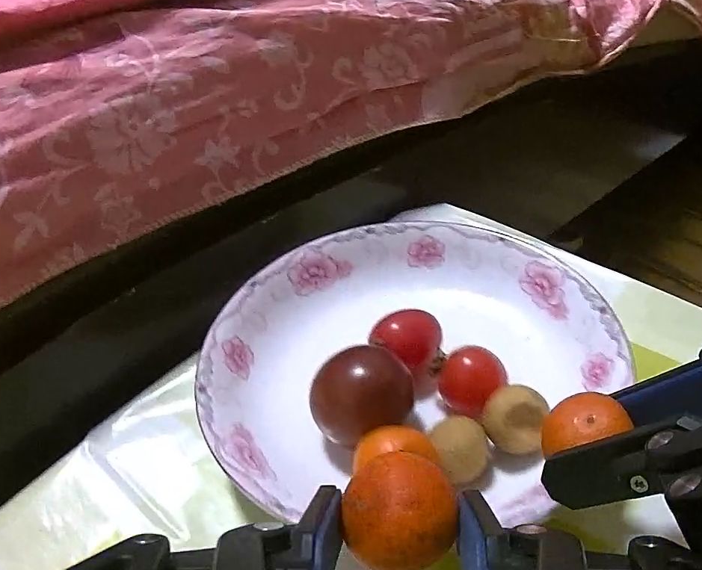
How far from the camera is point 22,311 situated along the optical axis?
0.221 metres

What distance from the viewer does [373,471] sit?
0.452 feet

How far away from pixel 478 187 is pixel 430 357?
213 mm

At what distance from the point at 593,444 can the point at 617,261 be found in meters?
0.738

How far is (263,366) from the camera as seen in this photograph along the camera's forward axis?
247 millimetres

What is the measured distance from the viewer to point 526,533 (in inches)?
3.97

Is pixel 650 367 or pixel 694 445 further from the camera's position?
pixel 650 367

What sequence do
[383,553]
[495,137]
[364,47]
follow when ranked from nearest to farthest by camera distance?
1. [383,553]
2. [364,47]
3. [495,137]

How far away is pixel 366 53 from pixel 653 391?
246mm

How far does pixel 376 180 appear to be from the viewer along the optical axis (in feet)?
1.088

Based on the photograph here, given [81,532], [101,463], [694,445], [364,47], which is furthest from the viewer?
[364,47]

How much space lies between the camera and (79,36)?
0.229 metres

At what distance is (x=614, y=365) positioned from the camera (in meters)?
0.206

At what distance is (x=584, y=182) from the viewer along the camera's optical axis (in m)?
0.536

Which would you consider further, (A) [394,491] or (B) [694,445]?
(A) [394,491]

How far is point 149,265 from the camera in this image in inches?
10.09

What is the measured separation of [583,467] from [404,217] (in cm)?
23.3

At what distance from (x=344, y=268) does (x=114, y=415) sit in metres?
0.136

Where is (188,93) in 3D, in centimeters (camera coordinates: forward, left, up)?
(24.9, 7.8, 9.4)

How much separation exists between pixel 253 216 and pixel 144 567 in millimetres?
225

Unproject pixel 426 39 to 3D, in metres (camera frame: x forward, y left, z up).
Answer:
(0.329, -0.044, 0.158)

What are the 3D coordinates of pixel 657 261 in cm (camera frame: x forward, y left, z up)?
(77.4, -47.2, 5.1)

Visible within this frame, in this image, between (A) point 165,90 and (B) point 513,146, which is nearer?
(A) point 165,90
